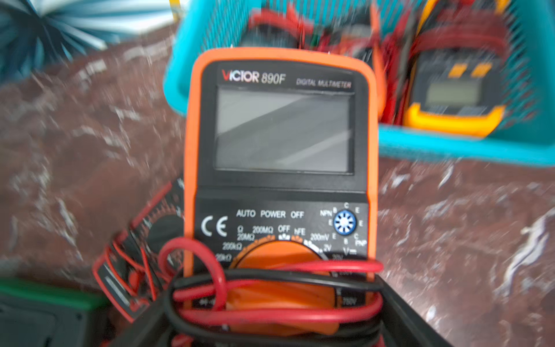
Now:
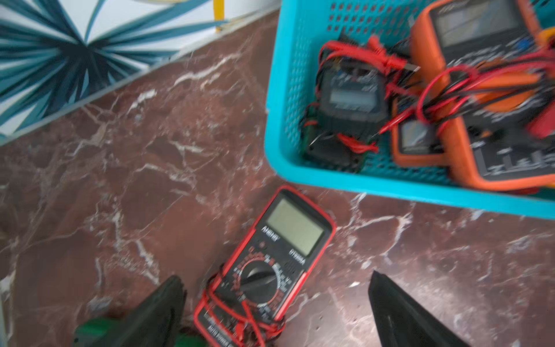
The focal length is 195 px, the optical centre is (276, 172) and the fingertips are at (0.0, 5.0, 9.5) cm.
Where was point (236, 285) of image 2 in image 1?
[143, 236]
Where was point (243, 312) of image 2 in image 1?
[142, 262]
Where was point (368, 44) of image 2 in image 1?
[288, 11]
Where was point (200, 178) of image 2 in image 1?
[134, 142]
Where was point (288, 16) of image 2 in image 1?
out of view
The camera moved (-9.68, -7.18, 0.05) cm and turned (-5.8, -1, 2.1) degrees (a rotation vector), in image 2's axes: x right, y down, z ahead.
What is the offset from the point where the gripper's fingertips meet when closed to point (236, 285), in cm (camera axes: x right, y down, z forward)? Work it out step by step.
Same point in image 1: (143, 236)
Lens distortion: small
With the camera's turn undone = (143, 236) rotated by (5.8, 1, -2.1) degrees = (154, 219)
Parallax in x = 154 − 236 = -82 px
Pixels from centre = 154 − 276 = -122 px
Depth = (focal length × move right − pixels from centre × move ahead) / parallax = (195 × (-9.68) − (-122) × 0.05) / (-82) = (-1887.6 − (-6.1)) / (-82) = -1881.5 / (-82) = 22.9 cm
Right of the camera ≈ -4.8 cm
Down from the camera ≈ 12.5 cm
From the fingertips = (right, down, depth) − fingertips = (-4.8, 12.5, 22.9) − (0.0, 5.0, 9.5) = (-4.8, 7.5, 13.4) cm
Is that point where the fingertips would close? no
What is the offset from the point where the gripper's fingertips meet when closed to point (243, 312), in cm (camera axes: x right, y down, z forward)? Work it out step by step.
Same point in image 1: (142, 262)
Lens distortion: small
With the camera's turn undone = (142, 262) rotated by (5.8, 1, -2.1) degrees = (155, 243)
Parallax in x = 155 − 243 = -88 px
Pixels from centre = 155 − 276 = -121 px
Depth = (focal length × move right − pixels from centre × move ahead) / parallax = (195 × (-9.68) − (-121) × 0.05) / (-88) = (-1887.6 − (-6.05)) / (-88) = -1881.55 / (-88) = 21.4 cm
Right of the camera ≈ -3.6 cm
Down from the camera ≈ 14.4 cm
From the fingertips = (right, down, depth) − fingertips = (-3.6, 14.4, 21.4) − (0.0, 5.0, 9.5) = (-3.6, 9.4, 11.9) cm
Is that point where the fingertips would close? no
